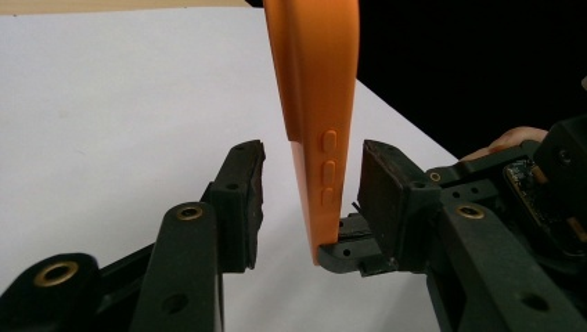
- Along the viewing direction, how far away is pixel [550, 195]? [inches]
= 5.5
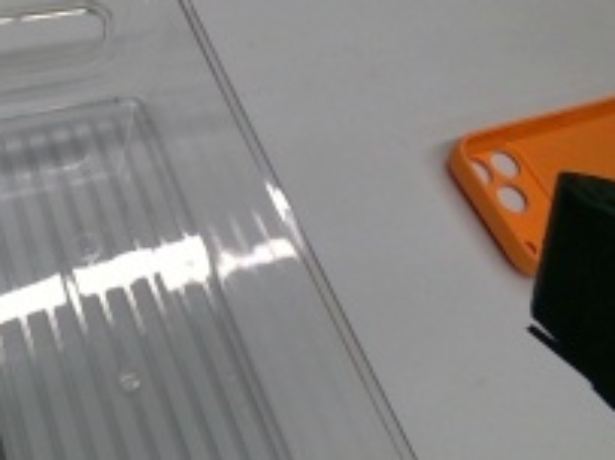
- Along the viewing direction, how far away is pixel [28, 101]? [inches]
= 10.5
